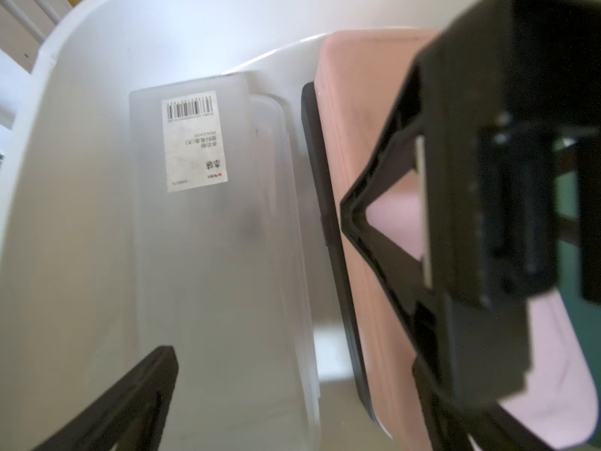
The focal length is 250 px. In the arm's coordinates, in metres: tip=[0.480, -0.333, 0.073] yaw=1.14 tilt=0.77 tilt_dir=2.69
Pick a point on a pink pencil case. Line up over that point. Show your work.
Pink pencil case: pixel (357, 136)
Spot straight below the gripper: (290, 351)
Gap right in the image ≈ 0.034 m
Gap up in the image ≈ 0.095 m
Image right, in the arm's axes = (cos(yaw), sin(yaw)) = (cos(1.14), sin(1.14)) = (0.418, 0.909)
Image up, in the arm's axes = (-sin(yaw), cos(yaw)) = (-0.909, 0.418)
Move = gap right * image right + gap up * image up = 0.034 * (0.418, 0.909) + 0.095 * (-0.909, 0.418) = (-0.072, 0.071) m
Target = tip + move = (0.480, -0.333) + (-0.072, 0.071) = (0.408, -0.262) m
Length of the move = sqrt((-0.072)^2 + 0.071^2) = 0.101 m
Lined up before the move (within 0.02 m)? 0.101 >= 0.02, so no
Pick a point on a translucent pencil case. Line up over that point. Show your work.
Translucent pencil case: pixel (209, 253)
Spot straight below the gripper: (290, 351)
Gap right in the image ≈ -0.040 m
Gap up in the image ≈ 0.041 m
Image right, in the arm's axes = (cos(yaw), sin(yaw)) = (cos(1.14), sin(1.14)) = (0.418, 0.909)
Image up, in the arm's axes = (-sin(yaw), cos(yaw)) = (-0.909, 0.418)
Move = gap right * image right + gap up * image up = -0.040 * (0.418, 0.909) + 0.041 * (-0.909, 0.418) = (-0.054, -0.019) m
Target = tip + move = (0.480, -0.333) + (-0.054, -0.019) = (0.426, -0.352) m
Length of the move = sqrt((-0.054)^2 + (-0.019)^2) = 0.057 m
Lined up before the move (within 0.02 m)? 0.057 >= 0.02, so no
